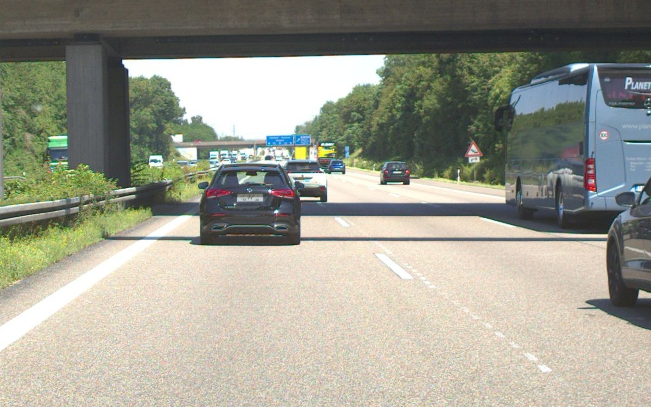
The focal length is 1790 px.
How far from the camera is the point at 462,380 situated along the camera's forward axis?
484 inches

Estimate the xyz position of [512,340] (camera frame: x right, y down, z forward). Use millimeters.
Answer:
(1574, 1142, 15096)

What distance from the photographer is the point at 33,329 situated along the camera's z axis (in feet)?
51.5

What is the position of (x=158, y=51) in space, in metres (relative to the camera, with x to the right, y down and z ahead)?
(-5.27, -4.77, 56.34)

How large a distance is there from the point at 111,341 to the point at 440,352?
2.75 metres

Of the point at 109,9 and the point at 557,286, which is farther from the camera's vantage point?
the point at 109,9

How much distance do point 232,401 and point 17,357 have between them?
275 centimetres

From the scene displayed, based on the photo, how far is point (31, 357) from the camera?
1351 centimetres

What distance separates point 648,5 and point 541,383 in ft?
124

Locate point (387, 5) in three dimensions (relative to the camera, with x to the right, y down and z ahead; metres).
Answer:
(1.66, -5.32, 48.38)

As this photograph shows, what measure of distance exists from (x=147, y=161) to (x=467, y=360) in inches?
1873

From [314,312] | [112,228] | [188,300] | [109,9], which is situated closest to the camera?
[314,312]

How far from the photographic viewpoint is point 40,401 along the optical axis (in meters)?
11.2

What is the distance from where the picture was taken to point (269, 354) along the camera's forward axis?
1383 centimetres

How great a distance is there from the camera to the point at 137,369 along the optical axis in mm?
12855

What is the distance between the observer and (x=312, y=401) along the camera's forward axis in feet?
37.1

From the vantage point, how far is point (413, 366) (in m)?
13.2

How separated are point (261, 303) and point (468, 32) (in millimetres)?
38647

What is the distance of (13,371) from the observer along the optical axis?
12759 mm

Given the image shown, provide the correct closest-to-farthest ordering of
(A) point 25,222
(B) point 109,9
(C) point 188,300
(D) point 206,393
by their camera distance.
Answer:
(D) point 206,393 → (C) point 188,300 → (A) point 25,222 → (B) point 109,9

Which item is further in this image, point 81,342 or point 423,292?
point 423,292

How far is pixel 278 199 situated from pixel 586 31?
1154 inches

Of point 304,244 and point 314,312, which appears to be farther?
point 304,244
